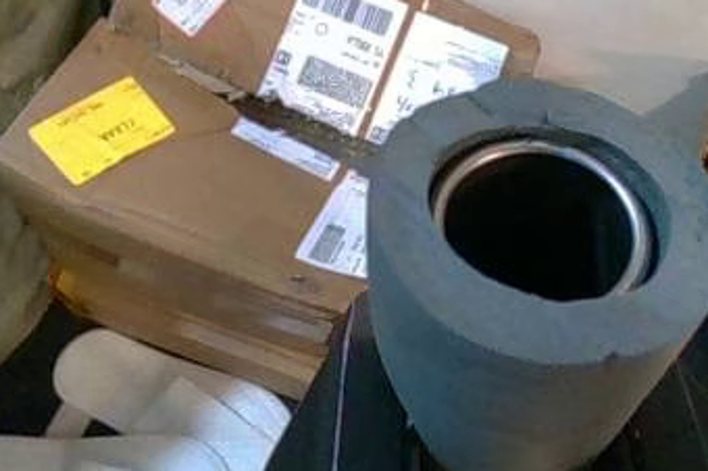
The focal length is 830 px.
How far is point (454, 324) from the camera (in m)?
0.059
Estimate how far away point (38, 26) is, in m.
0.707
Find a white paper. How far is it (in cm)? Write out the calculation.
Pixel: (342, 30)
Edge pixels: (285, 31), (381, 70)
Span in the image = sqrt((381 - 285)**2 + (70 - 31)**2) = 104 px
Actual span ~ 9.3 cm
Depth = focal length * actual span / span in the image = 830 * 9.3 / 104 = 74.2 cm
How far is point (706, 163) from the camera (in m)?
0.660
